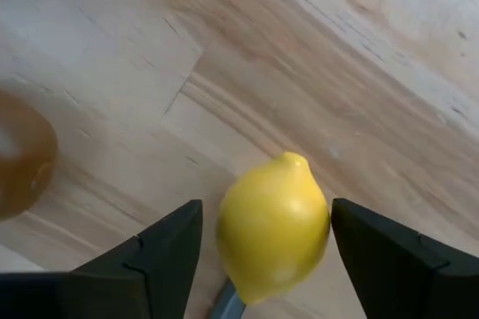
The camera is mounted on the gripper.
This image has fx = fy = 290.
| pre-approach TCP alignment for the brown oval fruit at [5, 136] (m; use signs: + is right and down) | -0.090, -0.030 |
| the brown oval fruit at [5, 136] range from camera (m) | 0.094 |
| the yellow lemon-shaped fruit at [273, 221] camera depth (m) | 0.094 |
